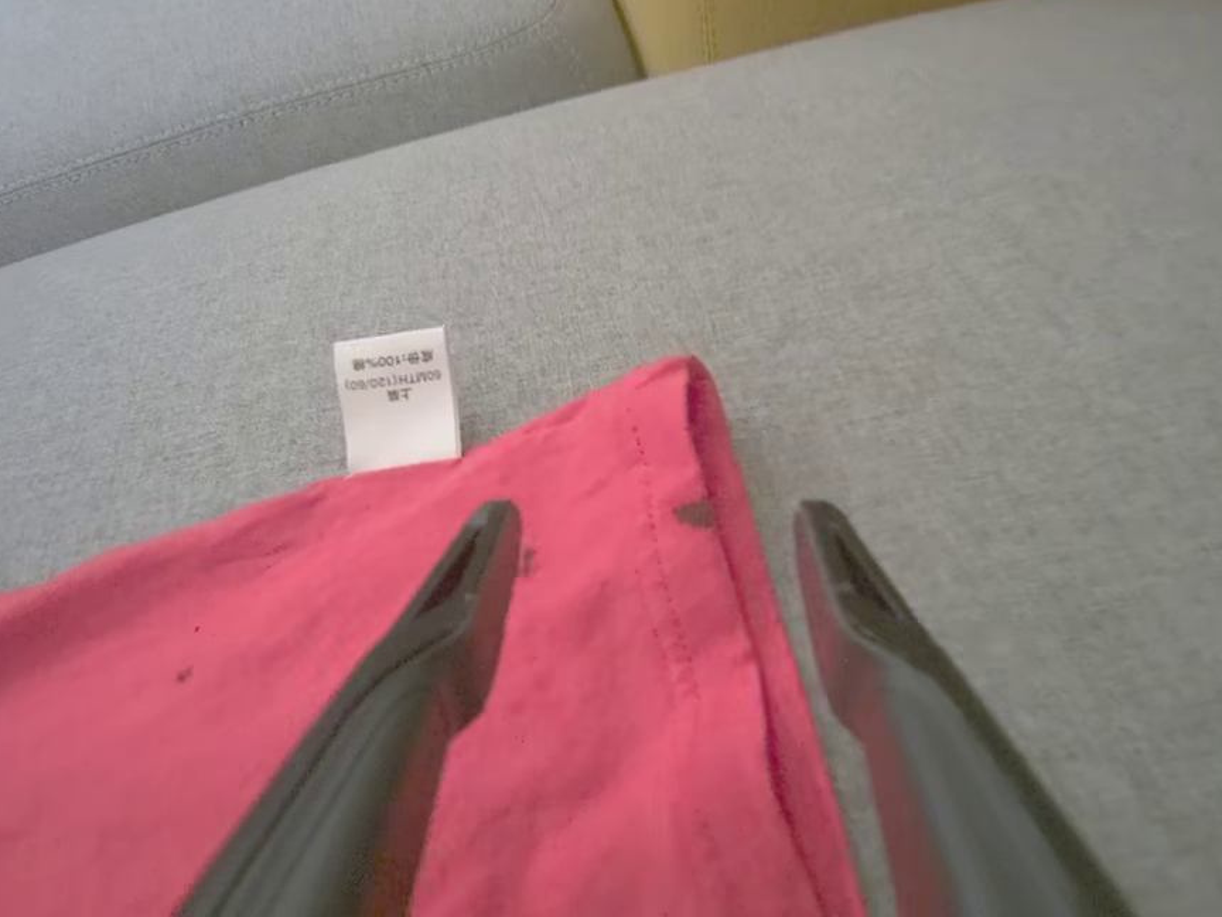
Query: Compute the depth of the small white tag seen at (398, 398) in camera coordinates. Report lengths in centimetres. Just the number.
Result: 17.1
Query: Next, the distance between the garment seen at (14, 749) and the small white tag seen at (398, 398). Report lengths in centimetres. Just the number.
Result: 10.7
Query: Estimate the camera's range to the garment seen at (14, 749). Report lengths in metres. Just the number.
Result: 0.139
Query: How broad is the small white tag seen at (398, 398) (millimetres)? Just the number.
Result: 28
